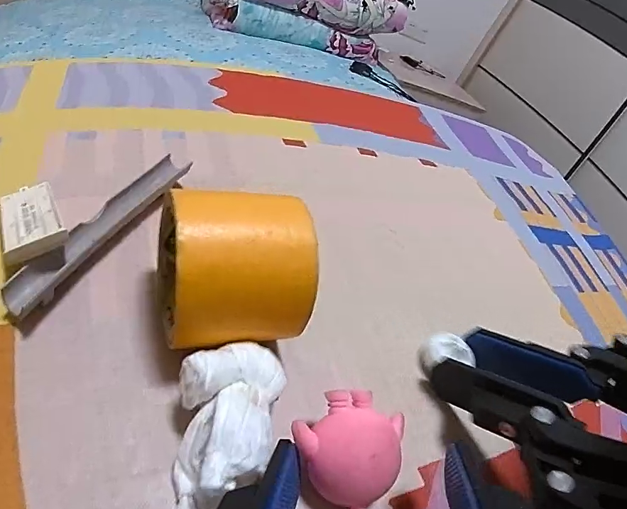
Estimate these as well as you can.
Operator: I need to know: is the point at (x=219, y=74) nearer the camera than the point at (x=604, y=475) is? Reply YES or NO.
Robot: NO
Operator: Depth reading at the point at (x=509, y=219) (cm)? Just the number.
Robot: 29.1
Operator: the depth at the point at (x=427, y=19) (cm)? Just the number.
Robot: 187.1
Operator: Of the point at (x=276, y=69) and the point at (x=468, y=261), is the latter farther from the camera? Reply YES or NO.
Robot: NO
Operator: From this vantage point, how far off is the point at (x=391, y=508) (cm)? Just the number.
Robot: 11.9
